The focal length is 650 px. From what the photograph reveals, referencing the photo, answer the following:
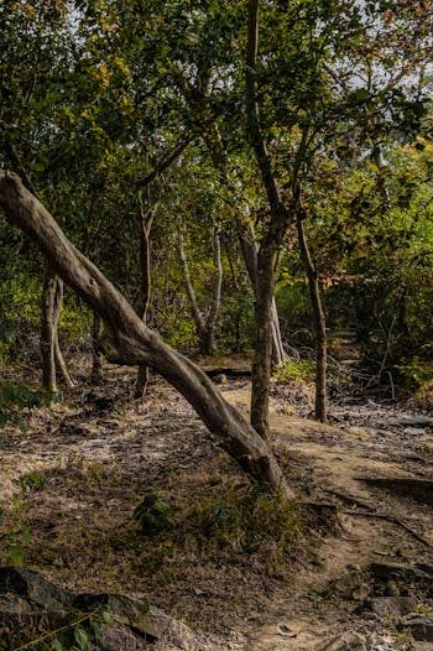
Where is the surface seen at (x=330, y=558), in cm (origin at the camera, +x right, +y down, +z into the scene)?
(92, 188, 537)

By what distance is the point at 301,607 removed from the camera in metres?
4.66

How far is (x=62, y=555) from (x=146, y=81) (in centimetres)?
575

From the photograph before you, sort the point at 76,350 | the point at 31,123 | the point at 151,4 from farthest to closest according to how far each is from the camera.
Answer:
the point at 76,350
the point at 31,123
the point at 151,4

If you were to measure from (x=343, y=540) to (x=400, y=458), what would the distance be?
2888 millimetres

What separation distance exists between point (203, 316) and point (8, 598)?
14.0 meters

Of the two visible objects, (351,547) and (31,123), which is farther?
(31,123)

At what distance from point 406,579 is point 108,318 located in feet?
9.66

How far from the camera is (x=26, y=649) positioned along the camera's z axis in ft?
11.2

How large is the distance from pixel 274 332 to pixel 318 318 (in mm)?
4236

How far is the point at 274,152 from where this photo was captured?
657cm

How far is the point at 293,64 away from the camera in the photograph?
5.18m

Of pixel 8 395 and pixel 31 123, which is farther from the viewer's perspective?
pixel 31 123

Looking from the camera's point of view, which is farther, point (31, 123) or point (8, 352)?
point (8, 352)

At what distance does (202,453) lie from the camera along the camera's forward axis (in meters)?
7.56

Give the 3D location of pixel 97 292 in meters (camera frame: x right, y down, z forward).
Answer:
(-0.92, -0.25, 4.93)

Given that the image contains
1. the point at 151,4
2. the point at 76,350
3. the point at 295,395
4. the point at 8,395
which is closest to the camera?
the point at 8,395

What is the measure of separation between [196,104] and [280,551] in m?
4.54

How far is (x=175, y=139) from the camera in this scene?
9545mm

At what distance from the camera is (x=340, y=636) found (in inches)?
157

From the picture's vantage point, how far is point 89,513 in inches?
235

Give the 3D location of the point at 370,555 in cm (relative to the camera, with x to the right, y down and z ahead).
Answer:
(126, 188, 548)

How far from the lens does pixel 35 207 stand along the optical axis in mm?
4610
